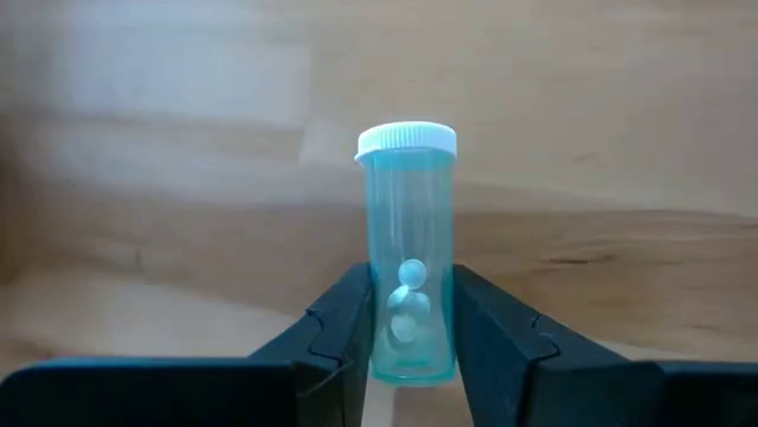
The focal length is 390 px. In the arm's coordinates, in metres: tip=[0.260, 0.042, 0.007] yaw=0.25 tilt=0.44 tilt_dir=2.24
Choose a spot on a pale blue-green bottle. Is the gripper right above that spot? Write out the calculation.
Pale blue-green bottle: at (406, 148)
Where the gripper would land: (416, 283)
Offset right in the picture ≈ -0.001 m
Offset up in the picture ≈ 0.036 m
Picture right, in the arm's axes = (cos(yaw), sin(yaw)) = (cos(0.25), sin(0.25)) = (0.969, 0.247)
Picture up, in the arm's axes = (-sin(yaw), cos(yaw)) = (-0.247, 0.969)
Move = offset right * picture right + offset up * picture up = -0.001 * (0.969, 0.247) + 0.036 * (-0.247, 0.969) = (-0.010, 0.035) m
Goal = tip + move = (0.260, 0.042) + (-0.010, 0.035) = (0.250, 0.077) m
Length of the move = sqrt((-0.010)^2 + 0.035^2) = 0.036 m
Lined up (within 0.02 m)? 0.036 >= 0.02, so no
